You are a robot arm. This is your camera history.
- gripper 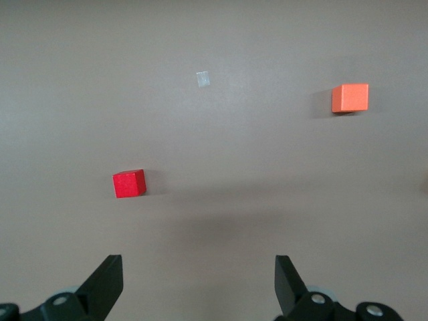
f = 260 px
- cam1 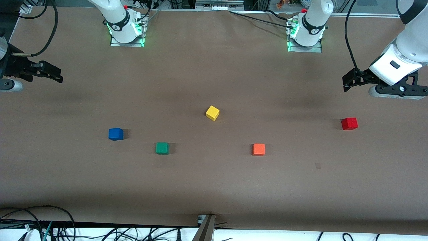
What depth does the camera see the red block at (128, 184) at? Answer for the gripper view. About 52.2 cm from the camera.
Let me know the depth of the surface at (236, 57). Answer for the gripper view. 52.4 cm from the camera.
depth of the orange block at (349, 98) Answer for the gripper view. Maybe 48.4 cm.
